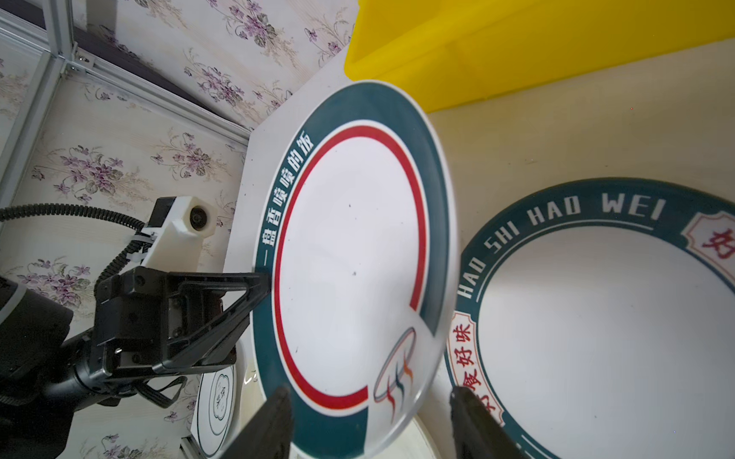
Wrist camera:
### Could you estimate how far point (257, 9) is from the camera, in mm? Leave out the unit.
520

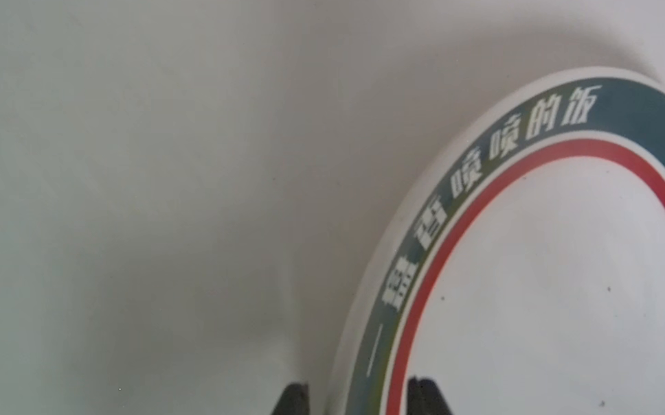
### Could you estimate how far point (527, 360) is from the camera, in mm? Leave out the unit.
148

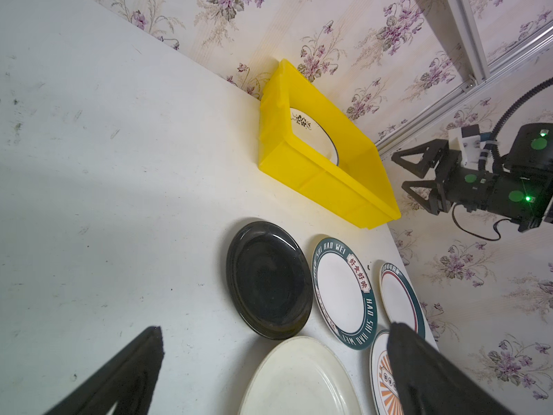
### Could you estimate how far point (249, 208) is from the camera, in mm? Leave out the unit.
372

